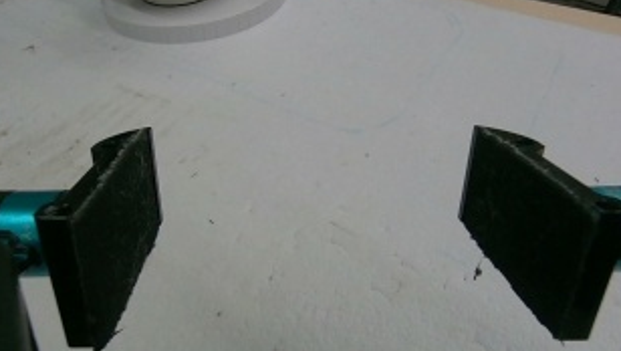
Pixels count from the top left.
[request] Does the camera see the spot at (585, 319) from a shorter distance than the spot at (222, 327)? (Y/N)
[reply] Y
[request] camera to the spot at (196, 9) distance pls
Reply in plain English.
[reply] The camera is separated from the spot at (196, 9) by 35.2 centimetres.
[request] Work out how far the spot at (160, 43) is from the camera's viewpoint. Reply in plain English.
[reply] The spot at (160, 43) sits 34.2 centimetres from the camera.
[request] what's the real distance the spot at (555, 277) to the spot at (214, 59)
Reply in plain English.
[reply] The segment joining the spot at (555, 277) and the spot at (214, 59) has a length of 28.8 centimetres.
